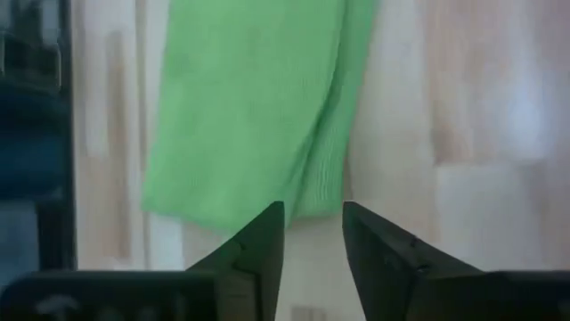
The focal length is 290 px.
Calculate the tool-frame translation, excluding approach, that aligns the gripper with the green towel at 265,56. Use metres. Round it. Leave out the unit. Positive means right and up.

(-0.02, 0.05)

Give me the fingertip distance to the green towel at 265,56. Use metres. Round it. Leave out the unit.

0.12

